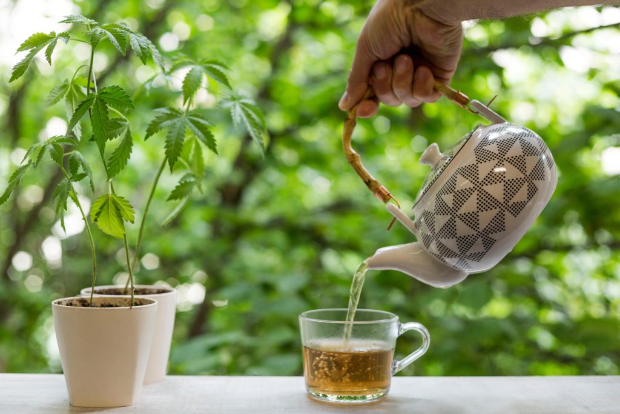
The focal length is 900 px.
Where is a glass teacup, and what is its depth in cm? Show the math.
Pixel: (353, 353)
Endpoints: (304, 360), (430, 342)
Size in the image = sqrt((430 - 304)^2 + (360 - 342)^2) = 127 px
Physical size ≈ 11.7 cm
Depth = focal length * physical size / size in the image = 900 * 11.7 / 127 = 82.9 cm
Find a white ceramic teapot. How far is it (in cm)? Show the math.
Pixel: (472, 203)
Endpoints: (407, 274), (536, 134)
Size in the image = sqrt((536 - 407)^2 + (274 - 134)^2) = 190 px
Physical size ≈ 15.9 cm
Depth = focal length * physical size / size in the image = 900 * 15.9 / 190 = 75.3 cm
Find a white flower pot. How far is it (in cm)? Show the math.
Pixel: (103, 347)
Endpoints: (103, 406), (105, 296)
Size in the image = sqrt((105 - 103)^2 + (406 - 296)^2) = 110 px
Physical size ≈ 9.6 cm
Depth = focal length * physical size / size in the image = 900 * 9.6 / 110 = 78.5 cm
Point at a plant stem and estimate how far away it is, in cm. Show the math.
Pixel: (106, 174)
Endpoints: (92, 47), (132, 306)
Size in the image = sqrt((132 - 92)^2 + (306 - 47)^2) = 262 px
Physical size ≈ 22.5 cm
Depth = focal length * physical size / size in the image = 900 * 22.5 / 262 = 77.3 cm
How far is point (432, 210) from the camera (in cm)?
76.4
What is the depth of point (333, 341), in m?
0.831
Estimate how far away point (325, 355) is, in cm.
82.5
